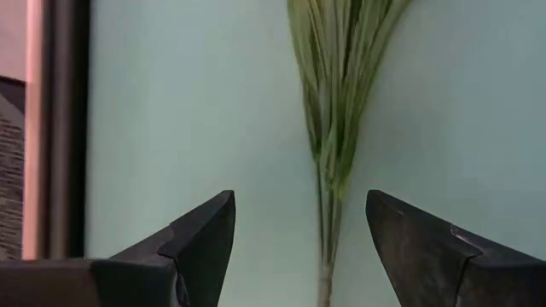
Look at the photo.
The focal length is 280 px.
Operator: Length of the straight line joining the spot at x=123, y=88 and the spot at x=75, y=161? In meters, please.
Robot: 0.051
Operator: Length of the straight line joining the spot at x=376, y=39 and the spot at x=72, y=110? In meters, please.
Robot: 0.168
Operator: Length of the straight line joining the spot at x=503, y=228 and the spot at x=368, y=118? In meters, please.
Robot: 0.081
